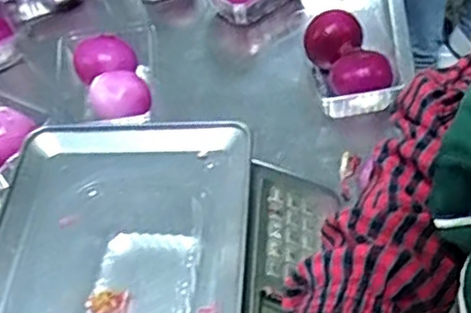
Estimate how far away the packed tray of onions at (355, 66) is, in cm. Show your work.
Edges: (335, 9), (367, 114)
True size ≈ 13.9 cm
Apparent size = √((367 - 335)² + (114 - 9)²) = 110 px
Focal length ≈ 640 px
Depth = focal length · true size / apparent size = 640 · 13.9 / 110 = 80.9 cm
